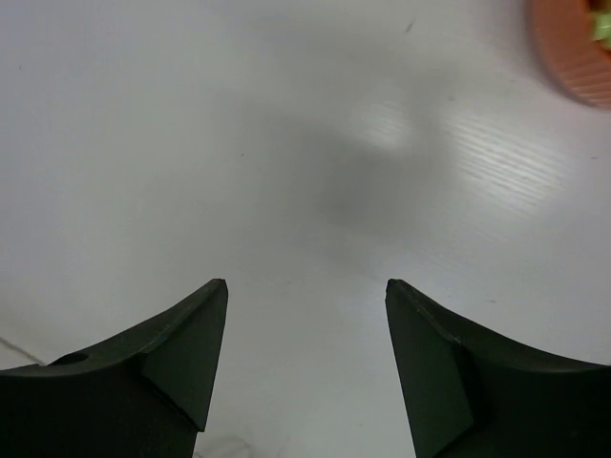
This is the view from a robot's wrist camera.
What is the remaining forward travel for the fingers to reach the round orange plastic bowl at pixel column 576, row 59? In inches, please. Format: JSON

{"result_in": 5.6}

Is it a move to the right to line the TCP up with the round orange plastic bowl? Format: JSON

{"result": true}

